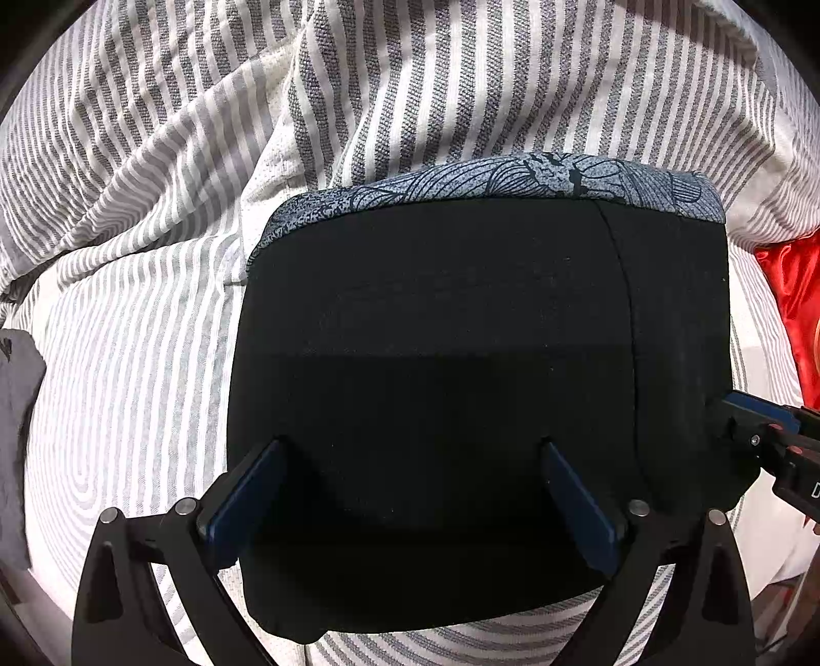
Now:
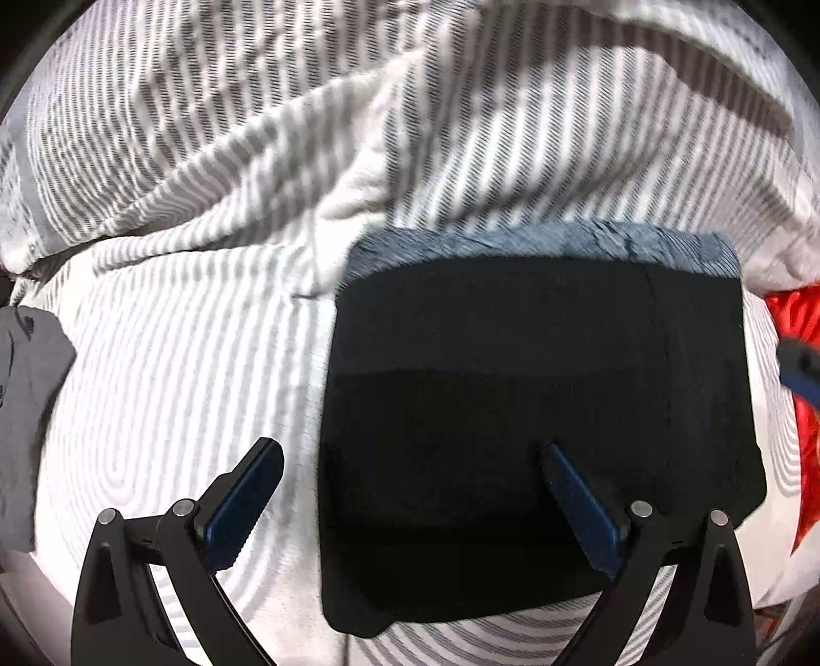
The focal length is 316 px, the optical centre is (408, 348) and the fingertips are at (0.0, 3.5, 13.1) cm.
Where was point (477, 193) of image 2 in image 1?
[390, 147]
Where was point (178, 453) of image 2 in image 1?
[128, 453]
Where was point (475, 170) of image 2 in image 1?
[385, 124]
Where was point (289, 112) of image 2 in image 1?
[203, 103]
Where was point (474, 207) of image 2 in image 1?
[389, 163]
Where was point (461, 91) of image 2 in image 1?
[365, 48]
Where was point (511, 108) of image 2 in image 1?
[419, 55]
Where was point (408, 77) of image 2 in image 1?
[302, 44]
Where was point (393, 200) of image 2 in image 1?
[313, 172]
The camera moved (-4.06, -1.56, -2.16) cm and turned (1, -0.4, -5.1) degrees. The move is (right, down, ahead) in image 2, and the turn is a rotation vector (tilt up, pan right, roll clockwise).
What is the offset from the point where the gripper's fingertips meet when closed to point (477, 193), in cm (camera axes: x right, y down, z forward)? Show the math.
Match in image 1: (390, 147)
Lens distortion: too large to triangulate
Estimated depth ≈ 19.0 cm
Right of the camera ≈ 4.7 cm
Down from the camera ≈ -10.4 cm
From the fingertips = (right, down, depth) - fingertips = (4.7, -10.4, 19.0) - (0.0, 3.5, 13.1) = (4.7, -13.9, 5.9) cm
Between the fingers? no
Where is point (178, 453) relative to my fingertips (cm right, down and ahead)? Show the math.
Match in image 1: (128, 453)
Lens distortion: too large to triangulate
Estimated depth ≈ 17.0 cm
Right of the camera ≈ -16.2 cm
Down from the camera ≈ 7.4 cm
From the fingertips = (right, down, depth) - fingertips = (-16.2, 7.4, 17.0) - (0.0, 3.5, 13.1) = (-16.2, 3.9, 3.9) cm
Between the fingers? no
